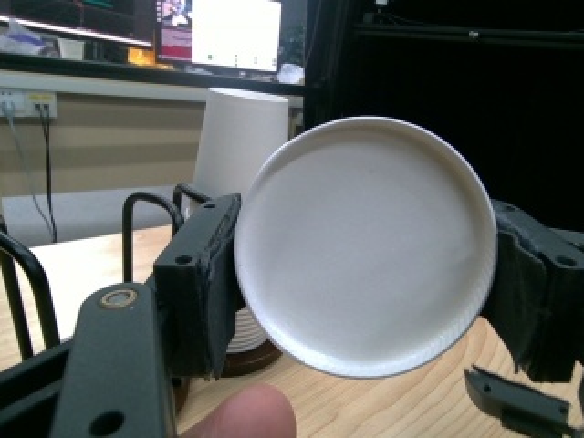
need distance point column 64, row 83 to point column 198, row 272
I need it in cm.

148.9 cm

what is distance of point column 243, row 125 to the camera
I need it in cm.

25.0 cm

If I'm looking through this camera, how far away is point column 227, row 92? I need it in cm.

25.8 cm

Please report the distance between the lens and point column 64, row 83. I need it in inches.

51.5 in

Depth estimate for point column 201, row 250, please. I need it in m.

0.081 m

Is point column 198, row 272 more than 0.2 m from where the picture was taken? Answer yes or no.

no

